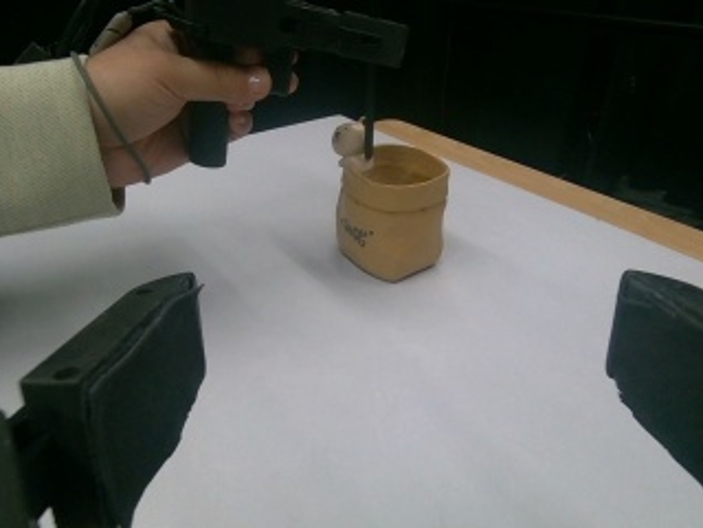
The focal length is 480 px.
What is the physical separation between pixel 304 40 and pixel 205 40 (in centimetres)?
5.5

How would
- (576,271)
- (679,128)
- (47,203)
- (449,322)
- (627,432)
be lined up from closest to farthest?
1. (627,432)
2. (47,203)
3. (449,322)
4. (576,271)
5. (679,128)

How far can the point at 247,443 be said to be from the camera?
237mm

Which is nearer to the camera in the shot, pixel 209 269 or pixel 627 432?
pixel 627 432

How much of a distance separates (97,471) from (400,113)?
5.118 feet

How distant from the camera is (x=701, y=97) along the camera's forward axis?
1673 millimetres

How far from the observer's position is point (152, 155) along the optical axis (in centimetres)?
29.8

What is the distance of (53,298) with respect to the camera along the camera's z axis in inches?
13.05

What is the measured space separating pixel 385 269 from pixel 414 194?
0.06 metres

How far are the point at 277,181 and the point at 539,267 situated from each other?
27.3 centimetres

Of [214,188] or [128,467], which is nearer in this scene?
[128,467]

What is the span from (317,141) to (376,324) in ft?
1.14

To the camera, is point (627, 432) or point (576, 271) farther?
point (576, 271)

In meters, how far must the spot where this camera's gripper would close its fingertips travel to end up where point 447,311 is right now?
0.22

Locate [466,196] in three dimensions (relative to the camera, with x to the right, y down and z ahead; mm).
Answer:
(114, -66, 468)

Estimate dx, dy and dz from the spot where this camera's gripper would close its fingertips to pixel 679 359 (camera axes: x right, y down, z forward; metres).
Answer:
(0.041, 0.009, -0.038)

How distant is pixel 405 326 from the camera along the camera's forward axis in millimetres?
309

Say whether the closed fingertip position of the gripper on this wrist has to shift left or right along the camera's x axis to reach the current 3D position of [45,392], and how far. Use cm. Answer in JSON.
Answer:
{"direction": "left", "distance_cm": 4.9}

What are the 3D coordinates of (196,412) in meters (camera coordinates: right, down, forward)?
(-0.081, 0.078, 0.252)

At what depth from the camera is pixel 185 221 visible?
0.42 m

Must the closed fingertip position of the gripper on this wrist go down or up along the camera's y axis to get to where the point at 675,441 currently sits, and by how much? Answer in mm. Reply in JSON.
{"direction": "down", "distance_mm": 22}

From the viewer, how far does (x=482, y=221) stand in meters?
0.43

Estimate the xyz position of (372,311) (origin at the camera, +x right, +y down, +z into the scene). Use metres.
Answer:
(0.014, 0.032, 0.322)

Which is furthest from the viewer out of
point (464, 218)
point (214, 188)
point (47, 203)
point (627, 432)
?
point (214, 188)

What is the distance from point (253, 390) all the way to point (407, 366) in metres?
0.09

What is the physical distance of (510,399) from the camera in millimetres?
259

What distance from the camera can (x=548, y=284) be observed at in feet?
1.14
